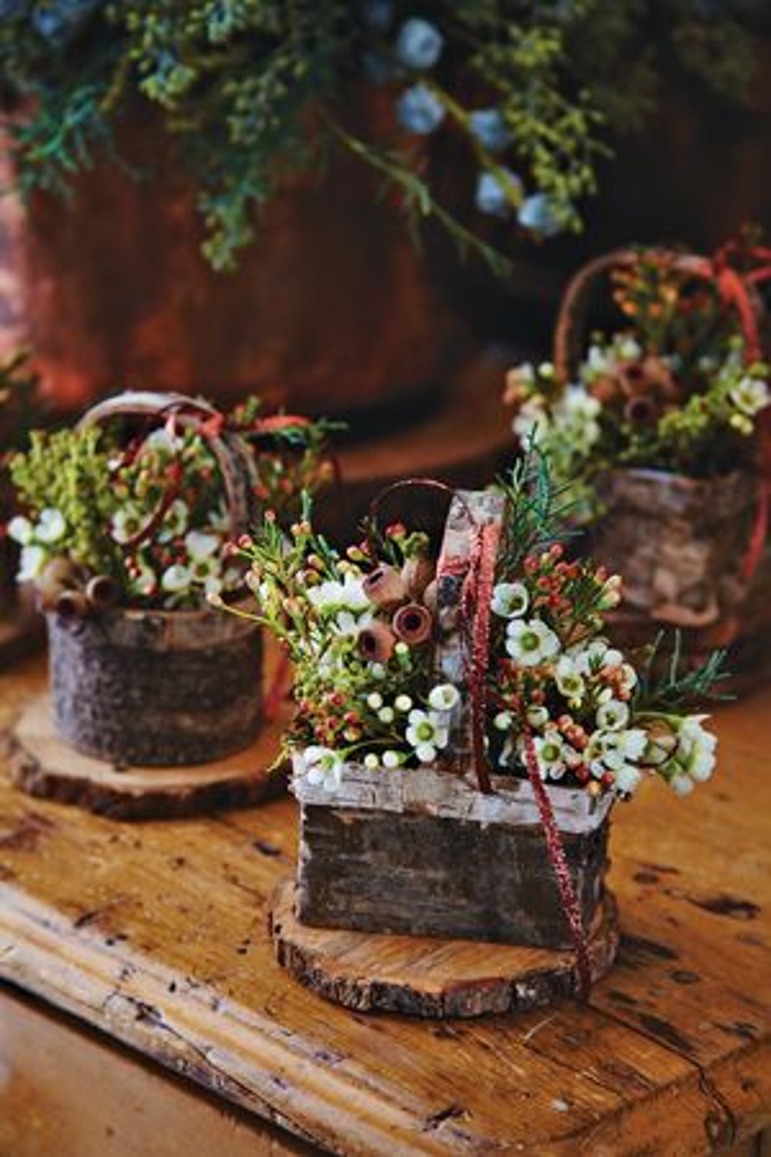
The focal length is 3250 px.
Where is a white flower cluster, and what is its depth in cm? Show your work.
Location: (592, 710)
Opposite edges: (494, 610), (687, 790)
Size in pixels = √((687 − 494)² + (790 − 610)²) = 264 px
Physical size ≈ 8.4 cm
Depth = focal length × physical size / size in pixels = 3250 × 8.4 / 264 = 103.4 cm
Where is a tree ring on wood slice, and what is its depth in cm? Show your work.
Location: (430, 968)
Opposite edges: (276, 955), (602, 975)
Size in pixels = √((602 − 276)² + (975 − 955)²) = 327 px
Physical size ≈ 10.6 cm
Depth = focal length × physical size / size in pixels = 3250 × 10.6 / 327 = 105.4 cm
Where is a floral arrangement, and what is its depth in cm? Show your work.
Location: (528, 656)
Opposite edges: (214, 600), (702, 718)
Size in pixels = √((702 − 214)² + (718 − 600)²) = 502 px
Physical size ≈ 16.1 cm
Depth = focal length × physical size / size in pixels = 3250 × 16.1 / 502 = 104.2 cm
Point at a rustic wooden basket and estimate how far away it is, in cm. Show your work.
Location: (448, 821)
Opposite edges: (443, 934), (463, 492)
Size in pixels = √((463 − 443)² + (934 − 492)²) = 442 px
Physical size ≈ 14.4 cm
Depth = focal length × physical size / size in pixels = 3250 × 14.4 / 442 = 105.9 cm
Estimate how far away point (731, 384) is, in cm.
126.5
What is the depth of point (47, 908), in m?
1.123
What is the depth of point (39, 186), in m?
1.376
